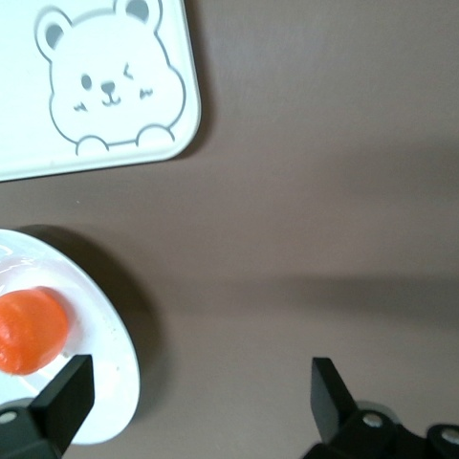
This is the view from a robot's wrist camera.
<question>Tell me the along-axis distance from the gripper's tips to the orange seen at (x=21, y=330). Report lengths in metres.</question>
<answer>About 0.136 metres along the axis.</answer>
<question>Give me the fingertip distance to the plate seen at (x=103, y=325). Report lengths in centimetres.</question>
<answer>About 20.1 centimetres straight-line.</answer>
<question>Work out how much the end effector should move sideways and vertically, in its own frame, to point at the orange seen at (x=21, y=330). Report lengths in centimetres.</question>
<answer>Go 15.9 centimetres left and 3.8 centimetres down.</answer>
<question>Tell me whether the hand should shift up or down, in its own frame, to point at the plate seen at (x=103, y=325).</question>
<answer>Go down.</answer>
